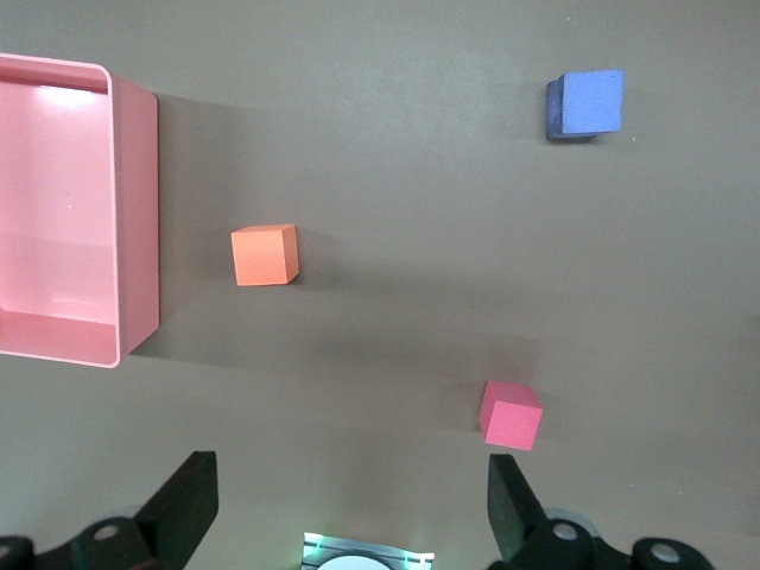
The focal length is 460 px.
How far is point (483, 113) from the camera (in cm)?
52.6
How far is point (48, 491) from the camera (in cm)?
69.5
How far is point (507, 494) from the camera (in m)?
0.124
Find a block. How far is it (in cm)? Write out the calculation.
Location: (511, 410)
Endpoints: (504, 446), (517, 384)
Apparent size = √((517 − 504)² + (446 − 384)²) = 63 px
Physical size ≈ 7.8 cm
Distance = focal length × physical size / apparent size = 460 × 7.8 / 63 = 57.0 cm
